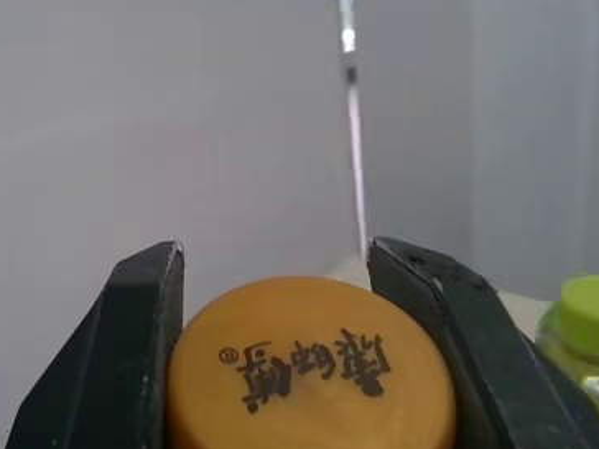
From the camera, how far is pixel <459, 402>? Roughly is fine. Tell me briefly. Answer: Around 0.07 metres.
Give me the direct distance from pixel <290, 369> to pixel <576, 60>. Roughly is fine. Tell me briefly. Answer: About 0.90 metres.
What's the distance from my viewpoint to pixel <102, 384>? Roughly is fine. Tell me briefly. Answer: Roughly 0.06 metres from the viewpoint.
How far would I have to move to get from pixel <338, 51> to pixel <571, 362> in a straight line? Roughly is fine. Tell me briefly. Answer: Close to 0.74 metres.
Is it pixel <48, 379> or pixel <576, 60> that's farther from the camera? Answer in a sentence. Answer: The more distant is pixel <576, 60>.
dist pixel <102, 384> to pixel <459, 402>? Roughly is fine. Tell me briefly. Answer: Close to 0.04 metres.
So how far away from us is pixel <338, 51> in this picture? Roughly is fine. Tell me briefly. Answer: Approximately 0.94 metres.
